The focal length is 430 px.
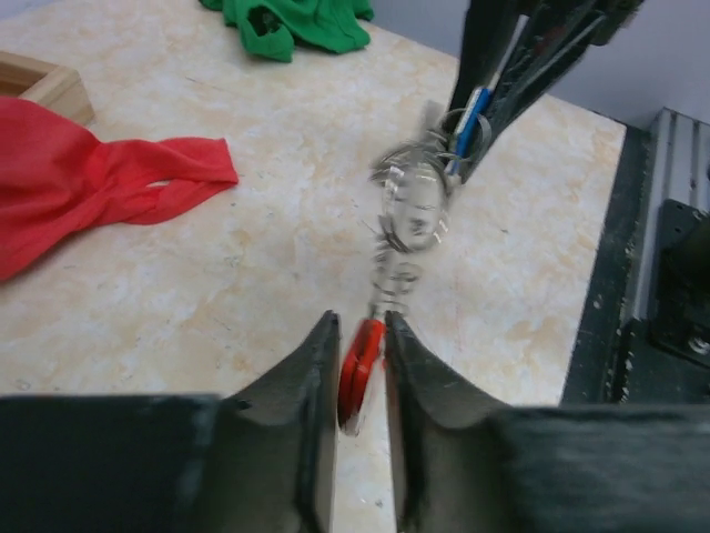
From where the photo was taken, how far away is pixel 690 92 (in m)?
0.56

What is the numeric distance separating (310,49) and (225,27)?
116mm

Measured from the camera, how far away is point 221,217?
36.9 cm

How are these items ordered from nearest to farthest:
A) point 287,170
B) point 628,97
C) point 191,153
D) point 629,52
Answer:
point 191,153, point 287,170, point 629,52, point 628,97

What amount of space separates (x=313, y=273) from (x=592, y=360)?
0.784ft

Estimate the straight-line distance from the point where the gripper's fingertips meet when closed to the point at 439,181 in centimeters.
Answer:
6.0

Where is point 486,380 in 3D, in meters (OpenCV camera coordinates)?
(0.091, 0.081, 0.312)

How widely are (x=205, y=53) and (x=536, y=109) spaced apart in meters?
0.41

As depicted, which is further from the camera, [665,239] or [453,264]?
[665,239]

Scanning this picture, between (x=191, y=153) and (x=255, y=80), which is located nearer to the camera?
(x=191, y=153)

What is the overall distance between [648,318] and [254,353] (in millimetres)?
321

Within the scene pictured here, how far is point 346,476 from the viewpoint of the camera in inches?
10.27

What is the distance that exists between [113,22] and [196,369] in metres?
0.49

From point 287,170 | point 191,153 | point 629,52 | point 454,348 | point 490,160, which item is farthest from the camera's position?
point 629,52

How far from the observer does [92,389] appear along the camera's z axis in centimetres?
27.0

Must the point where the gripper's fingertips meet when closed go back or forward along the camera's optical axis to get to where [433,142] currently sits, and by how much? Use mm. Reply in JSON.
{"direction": "forward", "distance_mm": 20}

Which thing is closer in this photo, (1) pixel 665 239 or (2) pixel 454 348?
(2) pixel 454 348

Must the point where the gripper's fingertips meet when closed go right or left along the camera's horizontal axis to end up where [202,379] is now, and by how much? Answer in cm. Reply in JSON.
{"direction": "left", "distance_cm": 10.5}

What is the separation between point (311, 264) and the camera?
35.2 centimetres

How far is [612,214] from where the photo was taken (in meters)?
0.47

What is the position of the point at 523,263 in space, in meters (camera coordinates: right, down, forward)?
(0.144, -0.003, 0.385)

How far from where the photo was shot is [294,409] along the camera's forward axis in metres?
0.07

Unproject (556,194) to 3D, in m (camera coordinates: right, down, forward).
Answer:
(0.204, -0.075, 0.449)

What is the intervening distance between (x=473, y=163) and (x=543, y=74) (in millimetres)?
50

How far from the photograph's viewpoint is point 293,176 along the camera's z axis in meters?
0.41

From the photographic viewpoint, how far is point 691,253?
0.37 metres

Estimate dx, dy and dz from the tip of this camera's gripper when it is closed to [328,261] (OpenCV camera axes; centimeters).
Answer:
(-2.7, -2.4, 20.7)
